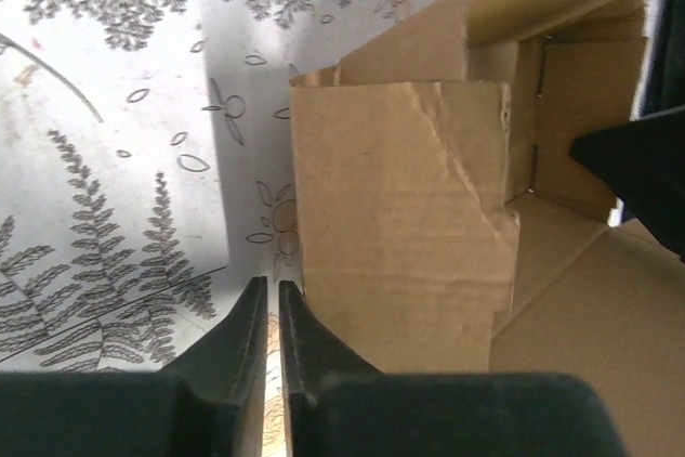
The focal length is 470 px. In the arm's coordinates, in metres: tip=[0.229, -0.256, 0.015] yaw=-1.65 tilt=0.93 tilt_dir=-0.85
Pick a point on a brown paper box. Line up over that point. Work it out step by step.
Brown paper box: pixel (473, 274)
Going straight down, the gripper lands at: (276, 288)
Error right in the picture ≈ 0.010 m
Error up in the picture ≈ 0.019 m
Picture right, in the arm's axes = (cos(yaw), sin(yaw)) = (cos(-1.65), sin(-1.65)) = (-0.079, -0.997)
Picture up, in the arm's axes = (-sin(yaw), cos(yaw)) = (0.997, -0.079)
Move = error right × picture right + error up × picture up = 0.010 × (-0.079, -0.997) + 0.019 × (0.997, -0.079) = (0.018, -0.011) m
Goal = tip + move = (0.229, -0.256) + (0.018, -0.011) = (0.247, -0.267) m
Distance to move = √(0.018² + (-0.011)²) = 0.021 m
Lined up already (within 0.02 m)? 0.021 ≥ 0.02, so no
